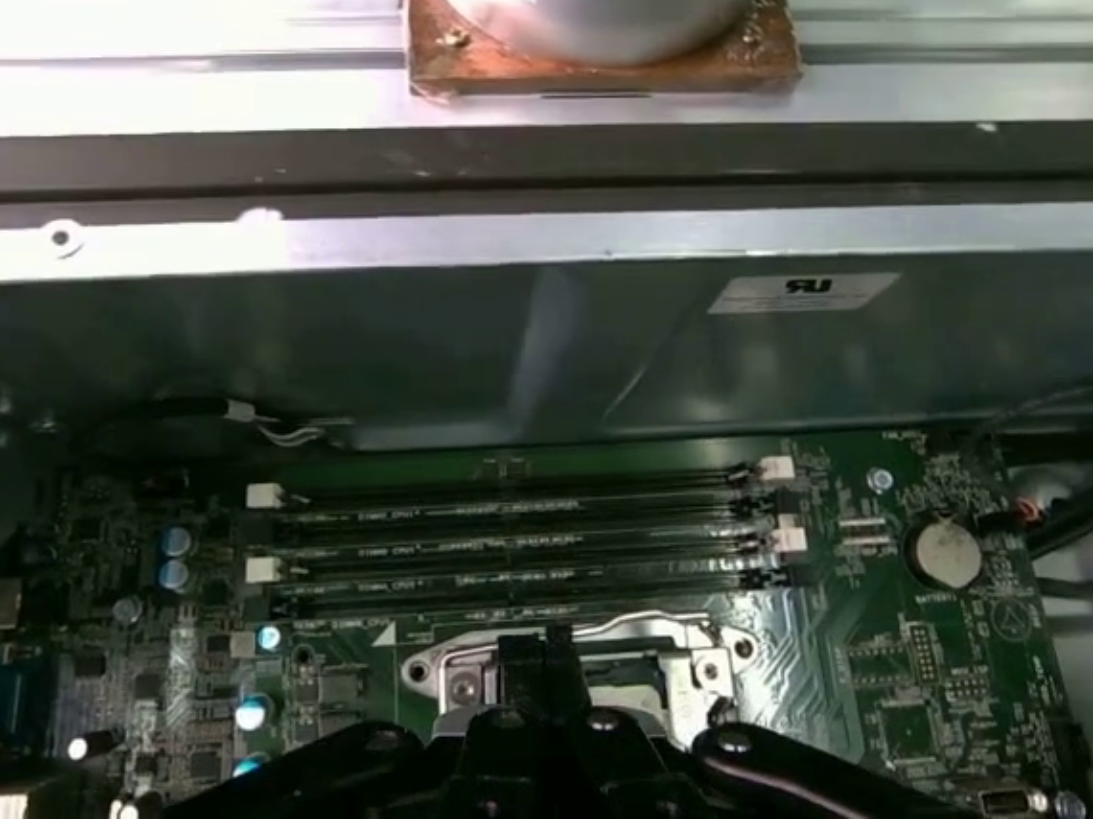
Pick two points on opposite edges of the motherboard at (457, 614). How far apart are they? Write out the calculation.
Actual size ≈ 29.2 cm
Edges: (22, 608), (1044, 624)
Size in the image = √((1044 − 22)² + (624 − 608)²) = 1022 px
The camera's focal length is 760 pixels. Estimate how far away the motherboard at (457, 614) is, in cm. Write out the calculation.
Depth = focal length × actual size ÷ size in the image = 760 × 29.2 ÷ 1022 = 21.7 cm
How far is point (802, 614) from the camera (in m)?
0.225
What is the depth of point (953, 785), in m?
0.213
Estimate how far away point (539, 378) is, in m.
0.178
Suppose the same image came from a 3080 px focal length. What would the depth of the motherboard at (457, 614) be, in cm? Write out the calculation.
Depth = focal length × actual size ÷ size in the image = 3080 × 29.2 ÷ 1022 = 88.0 cm
